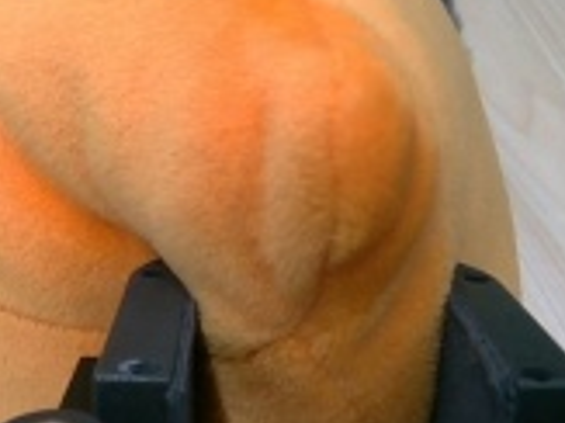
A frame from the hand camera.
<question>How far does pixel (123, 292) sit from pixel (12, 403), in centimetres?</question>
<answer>2.4</answer>
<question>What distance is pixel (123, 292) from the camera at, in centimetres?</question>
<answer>9.0</answer>
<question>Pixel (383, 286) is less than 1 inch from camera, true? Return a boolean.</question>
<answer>False</answer>
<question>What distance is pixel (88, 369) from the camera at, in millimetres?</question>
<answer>83</answer>
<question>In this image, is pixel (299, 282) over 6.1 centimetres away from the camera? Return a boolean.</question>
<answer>True</answer>
